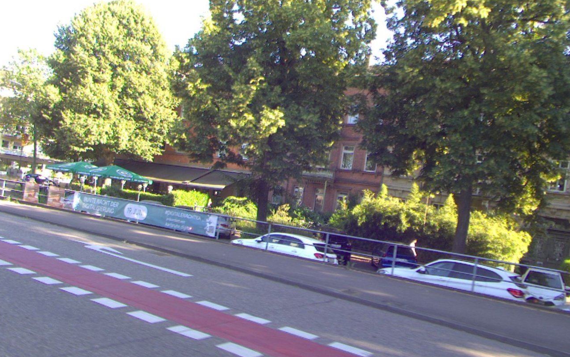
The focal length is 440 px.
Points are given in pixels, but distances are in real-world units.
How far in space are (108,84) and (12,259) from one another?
1375 inches

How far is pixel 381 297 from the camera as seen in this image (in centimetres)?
834

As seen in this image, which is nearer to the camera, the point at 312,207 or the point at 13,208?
the point at 13,208

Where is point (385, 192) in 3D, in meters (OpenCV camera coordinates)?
(6.31, 0.83, 27.20)

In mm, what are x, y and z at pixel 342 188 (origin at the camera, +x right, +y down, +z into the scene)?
(4718, 838, 35746)

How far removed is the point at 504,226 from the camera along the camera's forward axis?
2326 cm

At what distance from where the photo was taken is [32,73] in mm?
53295

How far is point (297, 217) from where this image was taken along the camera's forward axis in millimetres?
34587

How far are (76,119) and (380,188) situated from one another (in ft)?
85.2

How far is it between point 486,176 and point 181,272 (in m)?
11.6

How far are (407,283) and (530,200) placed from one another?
1378 centimetres

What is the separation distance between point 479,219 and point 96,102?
31.5 m

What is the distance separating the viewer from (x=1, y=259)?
775 centimetres

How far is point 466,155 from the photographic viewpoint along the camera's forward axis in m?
15.4

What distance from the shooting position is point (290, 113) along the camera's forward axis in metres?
19.4

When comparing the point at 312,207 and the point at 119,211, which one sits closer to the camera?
the point at 119,211

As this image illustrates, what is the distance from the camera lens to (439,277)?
40.5ft

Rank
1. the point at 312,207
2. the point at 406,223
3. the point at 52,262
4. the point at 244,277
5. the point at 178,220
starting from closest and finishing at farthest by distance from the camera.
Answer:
1. the point at 52,262
2. the point at 244,277
3. the point at 178,220
4. the point at 406,223
5. the point at 312,207

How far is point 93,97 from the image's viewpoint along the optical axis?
3746 cm

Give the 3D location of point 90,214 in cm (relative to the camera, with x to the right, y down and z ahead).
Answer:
(-798, 143, 1826)

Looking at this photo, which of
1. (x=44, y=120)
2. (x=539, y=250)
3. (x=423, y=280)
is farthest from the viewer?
(x=44, y=120)

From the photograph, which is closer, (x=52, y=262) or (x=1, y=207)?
(x=52, y=262)

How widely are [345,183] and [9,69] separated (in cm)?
4478
